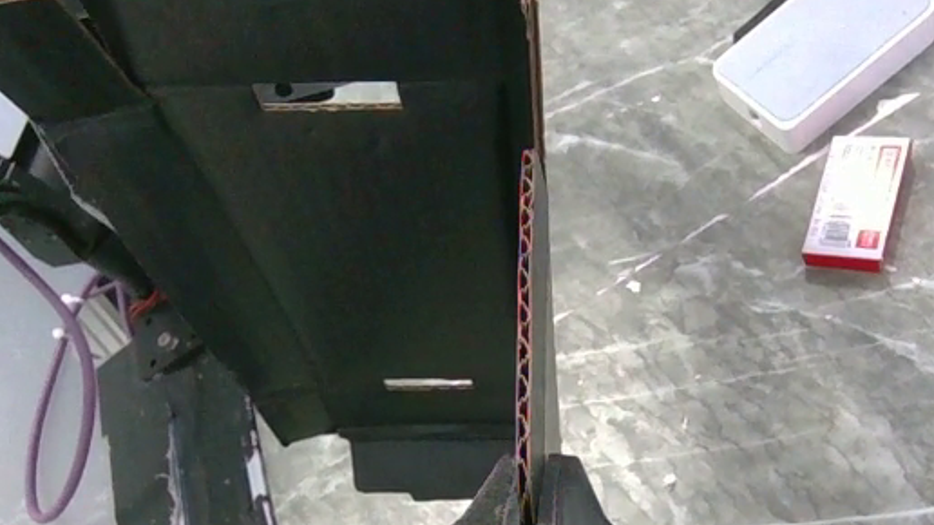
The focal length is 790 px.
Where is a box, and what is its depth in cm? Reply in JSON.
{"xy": [857, 214], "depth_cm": 37.7}
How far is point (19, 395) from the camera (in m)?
0.623
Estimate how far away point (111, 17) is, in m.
0.138
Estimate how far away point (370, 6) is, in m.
0.136
